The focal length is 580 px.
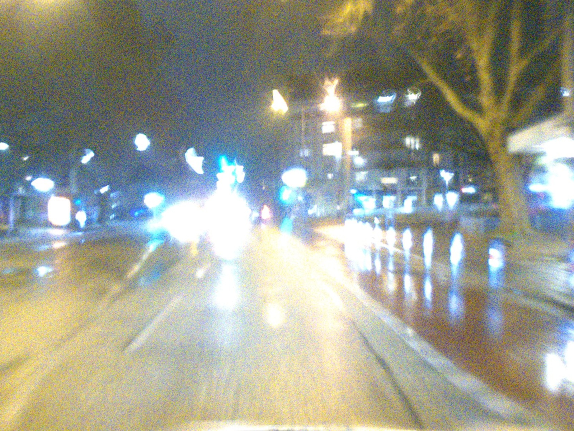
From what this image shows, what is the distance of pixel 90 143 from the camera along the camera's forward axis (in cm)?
4601

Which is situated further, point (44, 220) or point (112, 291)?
point (44, 220)

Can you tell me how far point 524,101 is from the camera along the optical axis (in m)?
20.4

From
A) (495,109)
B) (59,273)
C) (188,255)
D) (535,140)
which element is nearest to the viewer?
(59,273)

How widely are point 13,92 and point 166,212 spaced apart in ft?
104

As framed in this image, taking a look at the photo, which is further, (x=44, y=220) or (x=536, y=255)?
(x=44, y=220)

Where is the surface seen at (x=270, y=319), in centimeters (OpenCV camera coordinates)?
(-21, 126, 734)

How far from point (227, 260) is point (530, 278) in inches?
280

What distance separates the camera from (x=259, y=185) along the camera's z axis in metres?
57.7

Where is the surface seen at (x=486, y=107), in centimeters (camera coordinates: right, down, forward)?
(705, -362, 2052)

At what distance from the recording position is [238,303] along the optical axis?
8605 millimetres

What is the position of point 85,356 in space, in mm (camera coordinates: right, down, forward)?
(-1985, 1322, 5688)

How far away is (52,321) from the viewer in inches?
278

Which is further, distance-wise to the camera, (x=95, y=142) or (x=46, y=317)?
(x=95, y=142)

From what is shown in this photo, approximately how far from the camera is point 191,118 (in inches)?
2440

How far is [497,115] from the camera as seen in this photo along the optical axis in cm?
1962

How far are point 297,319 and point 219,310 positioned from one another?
4.09 ft

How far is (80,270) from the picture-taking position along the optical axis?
42.9ft

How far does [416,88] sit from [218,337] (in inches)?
1003

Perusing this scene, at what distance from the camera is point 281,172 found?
211ft

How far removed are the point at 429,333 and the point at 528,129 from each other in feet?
39.3

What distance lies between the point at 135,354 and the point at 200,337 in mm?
874

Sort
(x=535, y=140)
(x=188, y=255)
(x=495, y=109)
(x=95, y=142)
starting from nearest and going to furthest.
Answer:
(x=188, y=255)
(x=535, y=140)
(x=495, y=109)
(x=95, y=142)
